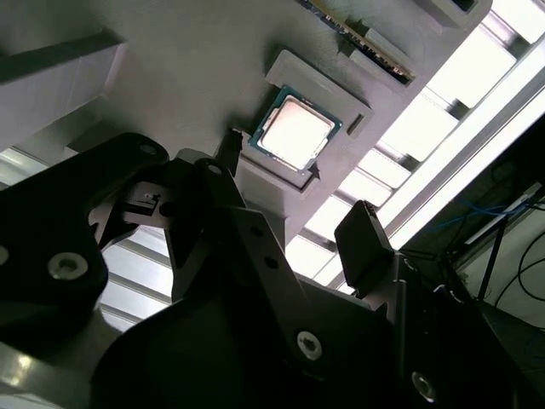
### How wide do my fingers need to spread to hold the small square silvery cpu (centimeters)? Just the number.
3.6

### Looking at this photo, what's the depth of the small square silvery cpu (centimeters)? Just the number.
17.9

